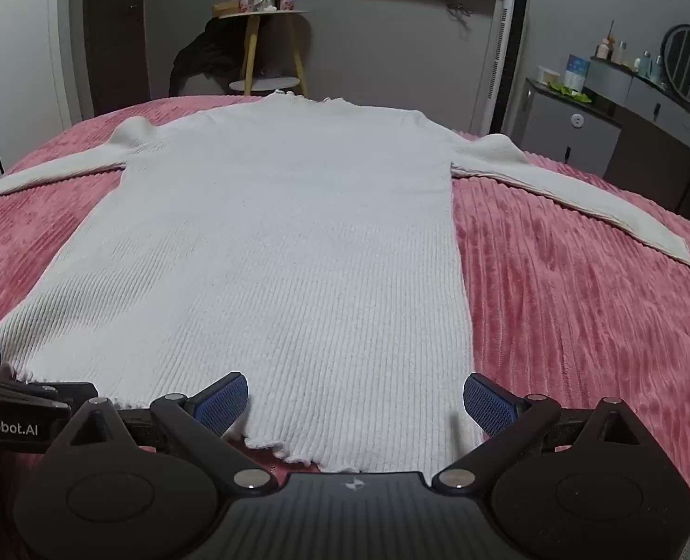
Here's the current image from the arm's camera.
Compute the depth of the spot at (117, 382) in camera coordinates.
16.9cm
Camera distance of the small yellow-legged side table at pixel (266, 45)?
170.2cm
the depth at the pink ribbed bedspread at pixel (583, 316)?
23.0cm
